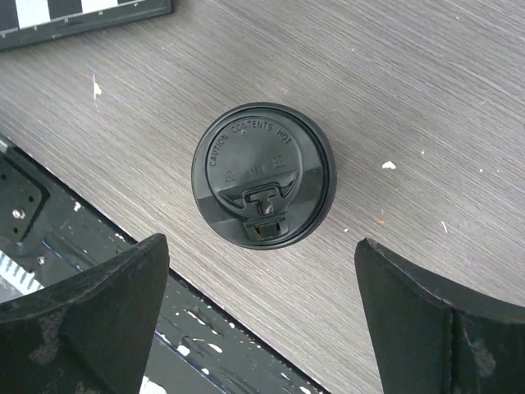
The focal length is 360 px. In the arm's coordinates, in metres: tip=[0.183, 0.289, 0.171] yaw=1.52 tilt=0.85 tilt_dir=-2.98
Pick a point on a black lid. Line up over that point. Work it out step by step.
Black lid: at (263, 163)
Where the gripper would land: (283, 229)
Offset right in the image ≈ -0.012 m
Offset up in the image ≈ 0.037 m
Image right, in the arm's axes = (cos(yaw), sin(yaw)) = (cos(1.52), sin(1.52)) = (0.051, 0.999)
Image up, in the arm's axes = (-sin(yaw), cos(yaw)) = (-0.999, 0.051)
Move = offset right × image right + offset up × image up = -0.012 × (0.051, 0.999) + 0.037 × (-0.999, 0.051) = (-0.038, -0.010) m
New position = tip + move = (0.183, 0.289) + (-0.038, -0.010) = (0.145, 0.279) m
Distance to move = √((-0.038)² + (-0.010)²) = 0.039 m
Lined up to begin with (within 0.02 m)? 0.039 ≥ 0.02, so no
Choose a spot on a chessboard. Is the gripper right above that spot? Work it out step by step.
Chessboard: at (10, 24)
Where the gripper would land: (283, 229)
Offset right in the image ≈ -0.276 m
Offset up in the image ≈ 0.175 m
Image right, in the arm's axes = (cos(yaw), sin(yaw)) = (cos(1.52), sin(1.52)) = (0.051, 0.999)
Image up, in the arm's axes = (-sin(yaw), cos(yaw)) = (-0.999, 0.051)
Move = offset right × image right + offset up × image up = -0.276 × (0.051, 0.999) + 0.175 × (-0.999, 0.051) = (-0.189, -0.267) m
New position = tip + move = (0.183, 0.289) + (-0.189, -0.267) = (-0.006, 0.022) m
Distance to move = √((-0.189)² + (-0.267)²) = 0.327 m
Lined up (within 0.02 m)? 0.327 ≥ 0.02, so no
